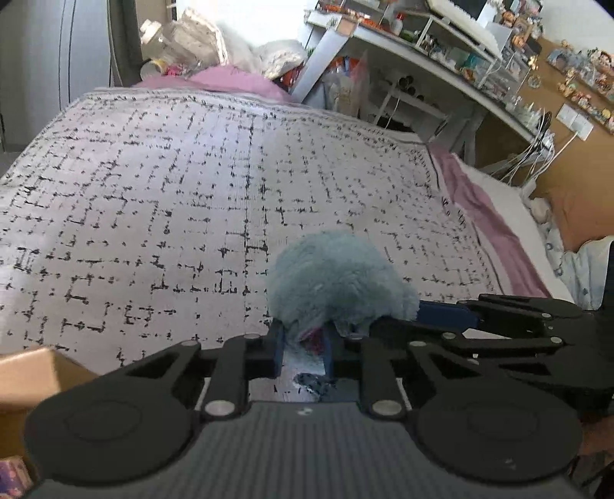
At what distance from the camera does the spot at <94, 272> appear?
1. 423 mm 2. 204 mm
2. 204 mm
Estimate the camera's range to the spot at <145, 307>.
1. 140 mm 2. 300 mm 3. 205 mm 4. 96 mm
3. 205 mm
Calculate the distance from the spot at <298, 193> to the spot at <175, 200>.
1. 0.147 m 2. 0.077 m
1. 0.147 m
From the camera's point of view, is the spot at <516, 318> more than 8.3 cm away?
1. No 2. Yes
2. Yes
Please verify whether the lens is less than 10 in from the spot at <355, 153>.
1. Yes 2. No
2. No
